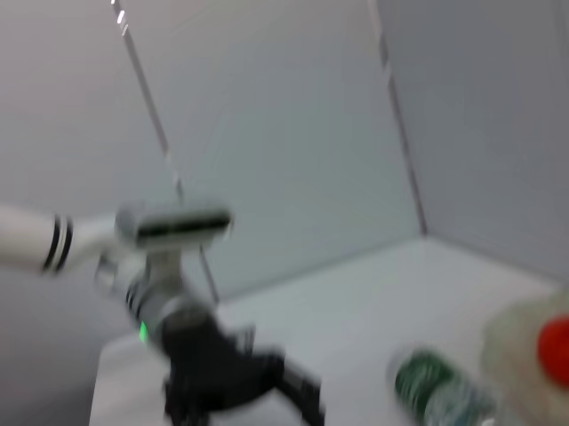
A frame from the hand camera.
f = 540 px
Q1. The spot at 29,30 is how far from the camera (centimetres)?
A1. Around 75.8 cm.

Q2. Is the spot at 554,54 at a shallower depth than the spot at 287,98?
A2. Yes.

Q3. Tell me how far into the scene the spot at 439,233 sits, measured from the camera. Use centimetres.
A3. Around 95.4 cm.

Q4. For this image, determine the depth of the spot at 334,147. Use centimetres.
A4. Around 92.0 cm.

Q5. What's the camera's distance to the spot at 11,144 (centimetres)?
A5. Around 77.5 cm.

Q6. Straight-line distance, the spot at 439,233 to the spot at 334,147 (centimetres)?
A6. Around 24.2 cm.

